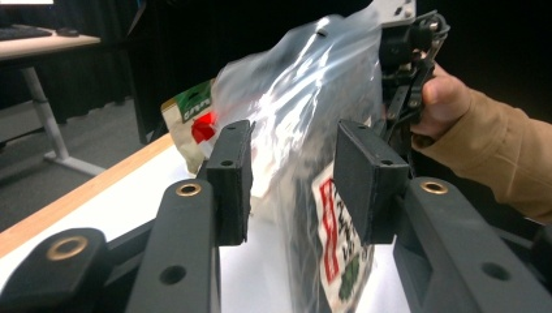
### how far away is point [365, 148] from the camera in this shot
91 millimeters.

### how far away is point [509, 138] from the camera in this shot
318 millimeters.

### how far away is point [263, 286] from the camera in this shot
350 millimeters.

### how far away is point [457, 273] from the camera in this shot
52 millimeters.

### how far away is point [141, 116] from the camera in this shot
1475 millimeters.

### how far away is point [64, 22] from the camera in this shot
1811 millimeters.

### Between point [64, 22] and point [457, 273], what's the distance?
2417 millimeters.

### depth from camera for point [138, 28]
1301 millimeters.

